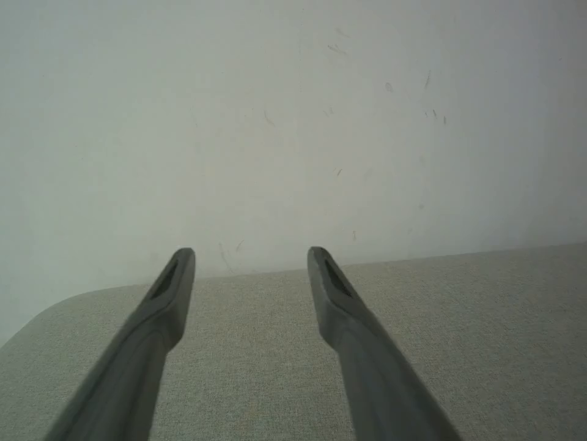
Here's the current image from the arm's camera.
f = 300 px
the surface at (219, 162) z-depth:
52.7 cm
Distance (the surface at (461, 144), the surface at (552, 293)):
30.3 cm
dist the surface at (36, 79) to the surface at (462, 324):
69.3 cm
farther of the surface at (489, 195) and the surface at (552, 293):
The surface at (489, 195)
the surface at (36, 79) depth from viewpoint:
43.6 cm
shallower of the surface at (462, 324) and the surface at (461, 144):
The surface at (462, 324)
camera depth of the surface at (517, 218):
63.2 cm
